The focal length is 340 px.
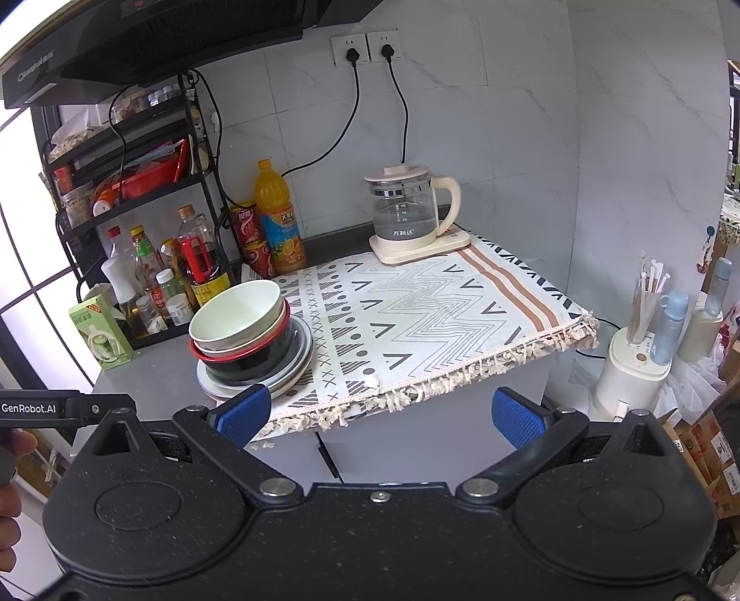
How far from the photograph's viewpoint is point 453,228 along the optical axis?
828 millimetres

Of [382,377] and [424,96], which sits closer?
[382,377]

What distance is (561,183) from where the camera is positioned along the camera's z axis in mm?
1019

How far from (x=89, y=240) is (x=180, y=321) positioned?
1.178 feet

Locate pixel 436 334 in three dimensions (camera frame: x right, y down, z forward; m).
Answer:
(0.091, 0.047, 0.551)

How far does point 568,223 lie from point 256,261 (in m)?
1.07

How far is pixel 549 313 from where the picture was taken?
0.55 meters

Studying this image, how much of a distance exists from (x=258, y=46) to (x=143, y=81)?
0.27 metres

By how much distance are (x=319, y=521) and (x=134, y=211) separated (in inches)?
35.36

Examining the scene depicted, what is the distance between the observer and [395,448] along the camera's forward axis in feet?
2.00

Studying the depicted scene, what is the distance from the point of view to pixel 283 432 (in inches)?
18.03

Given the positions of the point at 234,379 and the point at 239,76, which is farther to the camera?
the point at 239,76

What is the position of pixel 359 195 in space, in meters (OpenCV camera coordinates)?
(-0.055, -0.284, 0.856)

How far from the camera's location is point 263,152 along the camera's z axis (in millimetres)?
724

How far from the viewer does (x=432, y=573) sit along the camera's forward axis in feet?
0.12

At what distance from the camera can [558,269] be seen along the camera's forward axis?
1.21 meters

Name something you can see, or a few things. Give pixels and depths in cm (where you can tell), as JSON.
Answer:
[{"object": "kettle", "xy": [410, 213], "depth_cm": 71.1}, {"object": "range hood", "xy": [153, 41]}]

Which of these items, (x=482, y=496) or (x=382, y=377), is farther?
(x=382, y=377)
